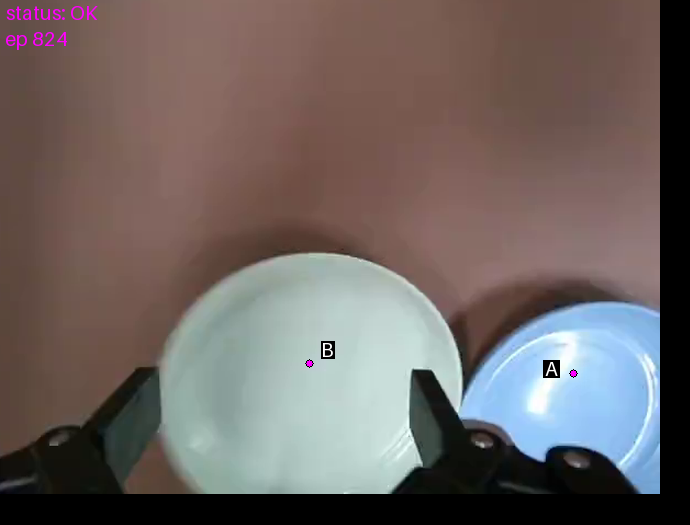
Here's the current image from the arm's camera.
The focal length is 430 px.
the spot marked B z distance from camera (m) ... 0.304
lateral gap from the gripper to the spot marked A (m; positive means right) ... +0.206
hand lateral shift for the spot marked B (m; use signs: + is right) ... +0.005
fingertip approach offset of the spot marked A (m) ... 0.160
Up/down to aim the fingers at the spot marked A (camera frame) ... down
